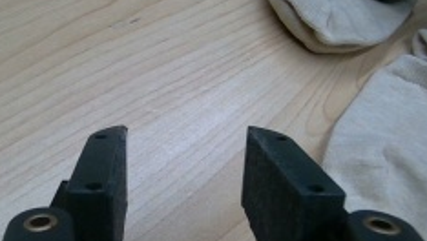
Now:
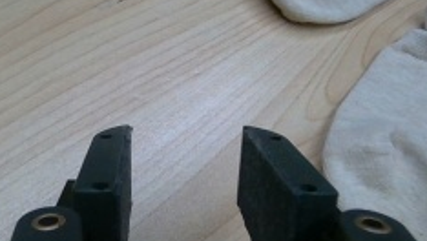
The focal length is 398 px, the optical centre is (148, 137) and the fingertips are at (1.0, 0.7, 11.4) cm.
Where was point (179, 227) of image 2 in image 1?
[191, 231]
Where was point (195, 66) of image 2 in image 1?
[204, 83]
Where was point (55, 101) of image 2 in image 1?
[74, 112]
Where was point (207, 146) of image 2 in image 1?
[215, 158]
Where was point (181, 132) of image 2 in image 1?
[192, 144]
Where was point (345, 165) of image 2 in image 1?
[343, 176]
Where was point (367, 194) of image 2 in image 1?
[362, 203]
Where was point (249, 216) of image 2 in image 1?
[254, 217]
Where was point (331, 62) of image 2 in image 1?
[328, 83]
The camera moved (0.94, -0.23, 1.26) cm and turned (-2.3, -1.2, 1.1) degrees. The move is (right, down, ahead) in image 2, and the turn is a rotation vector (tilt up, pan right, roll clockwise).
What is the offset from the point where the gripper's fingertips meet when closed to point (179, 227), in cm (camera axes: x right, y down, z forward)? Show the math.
Match in image 1: (191, 231)
Lens distortion: small
Corrected for the turn = (191, 231) rotated by (2.3, 1.2, -1.1) degrees = (201, 214)
Disparity in x = 201 - 179 = 22 px
Pixels from centre = 201 - 148 = 53 px
Depth = (focal length * move right - pixels from centre * move ahead) / disparity = (398 * 0.94 - 53 * 1.26) / 22 = (374.12 - 66.78) / 22 = 307.34 / 22 = 14.0 cm
Right of the camera = (x - centre x) * depth / focal length = (179 - 148) * 14.0 / 398 = 1.1 cm
Down from the camera = (y - centre y) * depth / focal length = (227 - 137) * 14.0 / 398 = 3.2 cm
Offset = (right, down, depth) - fingertips = (1.1, 3.2, 14.0) - (1.0, 0.7, 11.4) = (0.1, 2.5, 2.6) cm
Between the fingers? no
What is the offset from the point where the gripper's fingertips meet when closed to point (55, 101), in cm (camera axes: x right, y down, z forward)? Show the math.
Match in image 1: (74, 112)
Lens distortion: small
Corrected for the turn = (74, 112) rotated by (2.3, 1.2, -1.1) degrees = (82, 97)
Disparity in x = 82 - 55 = 27 px
Pixels from centre = 82 - 148 = -66 px
Depth = (focal length * move right - pixels from centre * move ahead) / disparity = (398 * 0.94 - (-66) * 1.26) / 27 = (374.12 - (-83.16)) / 27 = 457.28 / 27 = 16.9 cm
Right of the camera = (x - centre x) * depth / focal length = (55 - 148) * 16.9 / 398 = -3.9 cm
Down from the camera = (y - centre y) * depth / focal length = (101 - 137) * 16.9 / 398 = -1.5 cm
Offset = (right, down, depth) - fingertips = (-3.9, -1.5, 16.9) - (1.0, 0.7, 11.4) = (-4.9, -2.2, 5.5) cm
Between the fingers? no
